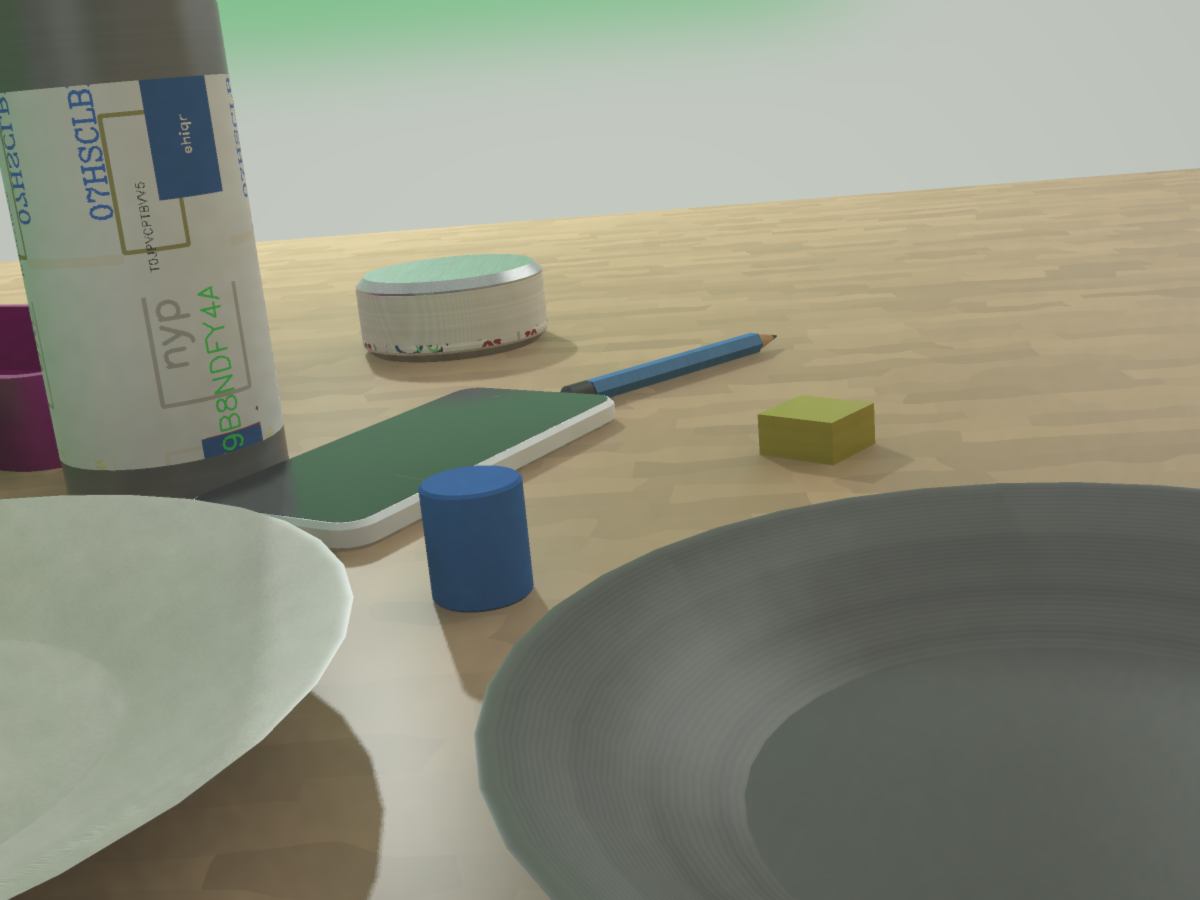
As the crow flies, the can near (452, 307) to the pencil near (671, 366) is 4 inches.
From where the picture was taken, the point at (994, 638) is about 10 inches away.
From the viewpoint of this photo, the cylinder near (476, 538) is 12 inches away.
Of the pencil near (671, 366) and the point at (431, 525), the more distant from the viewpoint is the pencil near (671, 366).
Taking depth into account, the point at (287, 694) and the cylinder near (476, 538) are 3 inches apart.
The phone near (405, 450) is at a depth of 17 inches.
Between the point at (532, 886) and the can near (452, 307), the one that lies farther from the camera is the can near (452, 307).
